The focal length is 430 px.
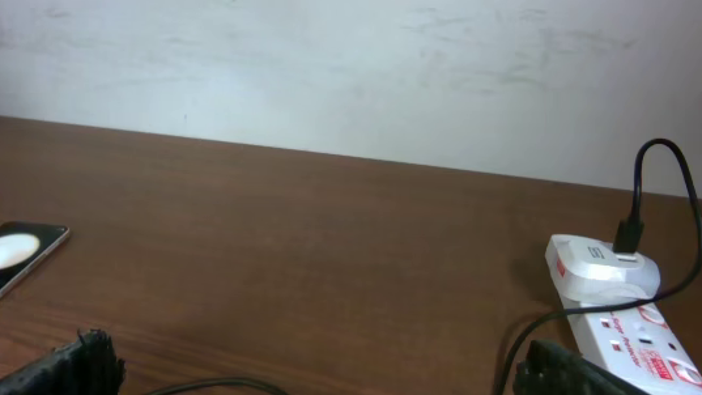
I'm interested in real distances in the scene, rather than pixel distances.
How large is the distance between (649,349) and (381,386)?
0.616 ft

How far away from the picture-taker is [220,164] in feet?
1.918

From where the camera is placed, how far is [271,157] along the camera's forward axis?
614 millimetres

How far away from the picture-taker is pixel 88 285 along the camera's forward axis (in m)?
0.351

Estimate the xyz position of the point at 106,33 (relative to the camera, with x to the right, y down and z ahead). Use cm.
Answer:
(-36.0, -24.2, 60.0)

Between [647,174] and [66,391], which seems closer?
[66,391]

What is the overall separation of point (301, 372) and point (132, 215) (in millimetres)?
280

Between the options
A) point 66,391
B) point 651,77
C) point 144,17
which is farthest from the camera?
point 144,17

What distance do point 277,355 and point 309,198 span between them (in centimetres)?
24.1

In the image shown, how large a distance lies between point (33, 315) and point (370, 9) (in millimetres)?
484

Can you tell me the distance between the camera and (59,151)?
1.932ft

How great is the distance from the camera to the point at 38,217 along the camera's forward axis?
43.6cm

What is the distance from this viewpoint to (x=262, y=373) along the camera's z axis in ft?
0.951

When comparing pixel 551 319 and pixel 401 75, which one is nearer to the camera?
pixel 551 319

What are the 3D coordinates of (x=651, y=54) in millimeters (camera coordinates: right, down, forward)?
(352, -168, 519)

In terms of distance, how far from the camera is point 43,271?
362mm

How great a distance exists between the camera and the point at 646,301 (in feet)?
1.112

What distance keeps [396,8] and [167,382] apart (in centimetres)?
47.8

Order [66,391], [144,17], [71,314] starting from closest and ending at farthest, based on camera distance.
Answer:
[66,391], [71,314], [144,17]

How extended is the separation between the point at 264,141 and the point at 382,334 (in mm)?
400

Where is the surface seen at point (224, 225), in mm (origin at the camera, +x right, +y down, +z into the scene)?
(-137, 30, 450)

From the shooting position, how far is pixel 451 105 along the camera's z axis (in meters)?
0.581

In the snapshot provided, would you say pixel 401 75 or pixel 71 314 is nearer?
pixel 71 314
